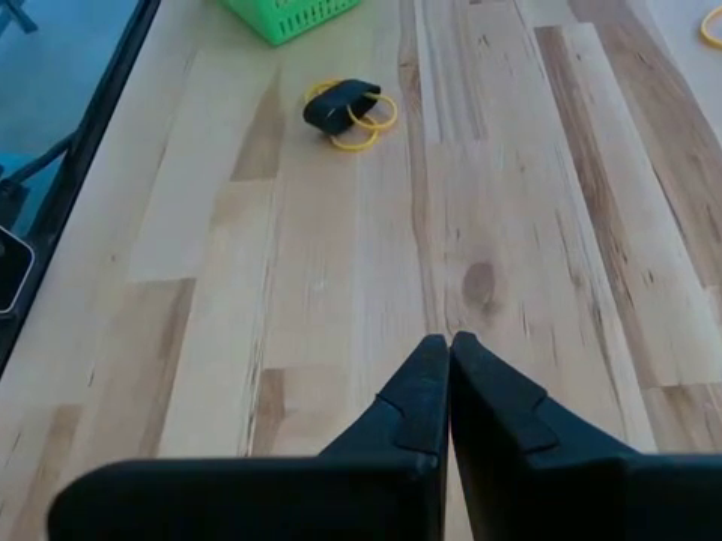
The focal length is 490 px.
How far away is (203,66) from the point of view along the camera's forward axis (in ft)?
1.28

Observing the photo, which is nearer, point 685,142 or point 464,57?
point 685,142

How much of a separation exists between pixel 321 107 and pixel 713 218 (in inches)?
9.25

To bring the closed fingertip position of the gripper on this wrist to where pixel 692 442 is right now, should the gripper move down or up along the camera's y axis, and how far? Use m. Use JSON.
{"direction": "down", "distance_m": 0.054}

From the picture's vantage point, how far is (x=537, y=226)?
26.1 cm

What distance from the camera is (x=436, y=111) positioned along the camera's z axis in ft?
1.06

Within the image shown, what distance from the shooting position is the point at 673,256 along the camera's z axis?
0.24 metres

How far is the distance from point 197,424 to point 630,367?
20.2 cm

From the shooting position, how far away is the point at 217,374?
0.25m

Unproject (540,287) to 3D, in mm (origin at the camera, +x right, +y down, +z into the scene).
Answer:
(92, 9, 242)

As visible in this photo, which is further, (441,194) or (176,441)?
(441,194)

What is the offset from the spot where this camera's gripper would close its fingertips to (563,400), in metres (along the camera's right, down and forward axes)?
(0.070, 0.040, 0.103)

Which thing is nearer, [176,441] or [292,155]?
[176,441]

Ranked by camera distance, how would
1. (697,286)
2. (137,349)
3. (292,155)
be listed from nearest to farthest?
1. (697,286)
2. (137,349)
3. (292,155)

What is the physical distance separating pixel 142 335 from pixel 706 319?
0.929 feet

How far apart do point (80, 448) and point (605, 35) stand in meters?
0.41

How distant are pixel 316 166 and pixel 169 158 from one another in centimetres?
10.4

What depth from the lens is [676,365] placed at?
0.686ft

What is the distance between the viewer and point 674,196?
257mm

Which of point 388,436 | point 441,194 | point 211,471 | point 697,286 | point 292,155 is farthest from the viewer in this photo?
point 292,155

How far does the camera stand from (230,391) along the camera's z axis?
9.47 inches

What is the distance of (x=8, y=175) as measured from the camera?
30.1 centimetres

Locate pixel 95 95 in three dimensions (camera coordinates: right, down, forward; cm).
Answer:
(-20.0, -13.3, 38.7)

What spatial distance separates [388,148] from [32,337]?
22.8 centimetres

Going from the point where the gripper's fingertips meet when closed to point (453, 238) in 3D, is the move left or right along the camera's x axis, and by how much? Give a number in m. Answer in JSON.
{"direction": "right", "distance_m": 0.031}

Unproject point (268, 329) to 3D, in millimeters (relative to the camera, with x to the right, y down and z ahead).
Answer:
(-47, 30, 255)

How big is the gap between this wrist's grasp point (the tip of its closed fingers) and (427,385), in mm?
33
